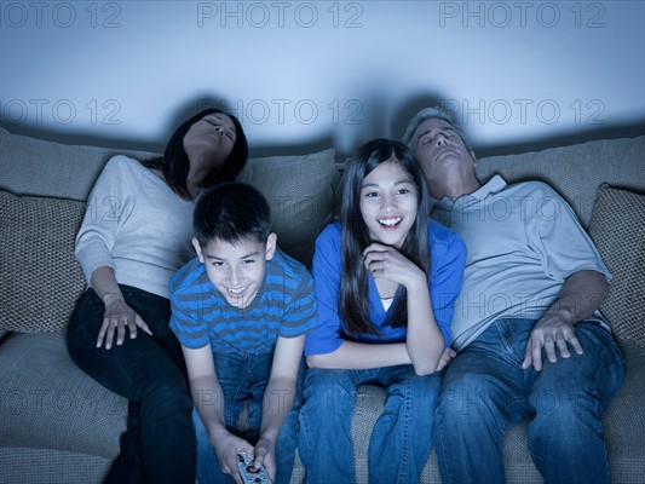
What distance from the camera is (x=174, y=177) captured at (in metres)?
2.21

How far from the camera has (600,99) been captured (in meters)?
2.69

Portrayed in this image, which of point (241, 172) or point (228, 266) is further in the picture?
point (241, 172)

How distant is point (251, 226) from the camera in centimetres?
168

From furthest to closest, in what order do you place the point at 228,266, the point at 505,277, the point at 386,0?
1. the point at 386,0
2. the point at 505,277
3. the point at 228,266

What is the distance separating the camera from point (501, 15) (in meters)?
2.62

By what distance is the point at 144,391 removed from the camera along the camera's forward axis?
1.77 meters

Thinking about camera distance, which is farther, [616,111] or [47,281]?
[616,111]

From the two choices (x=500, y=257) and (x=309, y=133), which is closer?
(x=500, y=257)

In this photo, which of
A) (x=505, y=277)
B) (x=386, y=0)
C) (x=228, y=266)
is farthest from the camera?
(x=386, y=0)

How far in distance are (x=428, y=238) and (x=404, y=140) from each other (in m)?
0.62

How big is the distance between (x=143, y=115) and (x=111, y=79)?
0.17m

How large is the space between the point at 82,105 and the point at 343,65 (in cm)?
100

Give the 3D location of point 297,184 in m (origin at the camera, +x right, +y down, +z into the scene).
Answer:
(-0.08, -0.19, 2.32)

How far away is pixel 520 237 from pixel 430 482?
0.75m

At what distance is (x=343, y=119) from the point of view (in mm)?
2723

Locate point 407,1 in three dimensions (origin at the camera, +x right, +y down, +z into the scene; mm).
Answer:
(306, -868, 2606)

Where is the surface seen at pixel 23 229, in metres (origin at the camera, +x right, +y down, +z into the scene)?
(-0.88, -0.04, 2.12)

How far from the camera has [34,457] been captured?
6.27ft

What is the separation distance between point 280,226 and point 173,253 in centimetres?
35

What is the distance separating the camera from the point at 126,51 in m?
2.67

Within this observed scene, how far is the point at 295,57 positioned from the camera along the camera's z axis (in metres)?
2.66

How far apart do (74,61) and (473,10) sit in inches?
58.7
